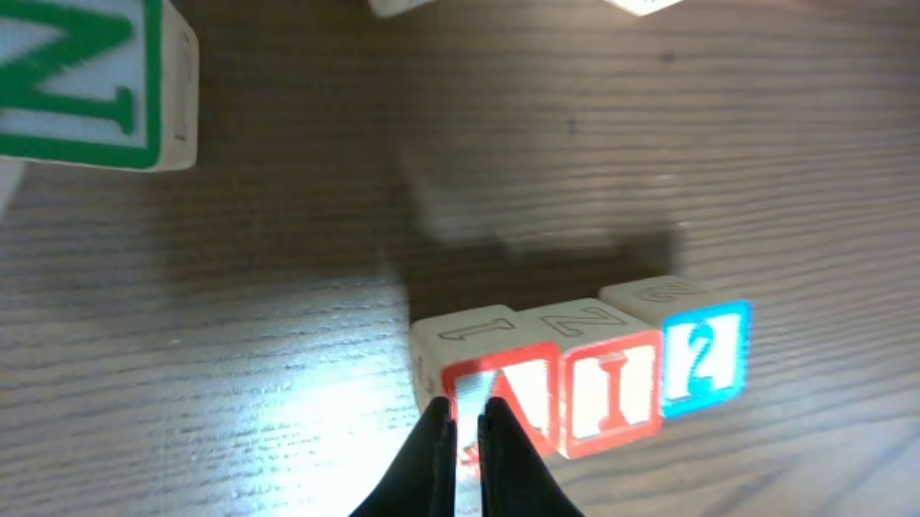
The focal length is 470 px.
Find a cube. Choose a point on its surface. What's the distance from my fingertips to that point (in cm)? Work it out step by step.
Where the fingertips would meet: at (457, 423), depth ≈ 9.5 cm
Cube: at (700, 316), depth ≈ 12.4 cm
Ahead = object depth - fingertip depth = 12.4 - 9.5 = 2.9 cm
Right of the fingertips ≈ 6.4 cm
Down from the fingertips ≈ -1.8 cm
Straight-line distance = sqrt(ahead^2 + right^2 + down^2) = sqrt(2.9^2 + 6.4^2 + (-1.8)^2) = 7.3 cm
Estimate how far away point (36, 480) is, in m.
0.107
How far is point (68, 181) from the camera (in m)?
0.097
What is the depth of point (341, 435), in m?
0.129
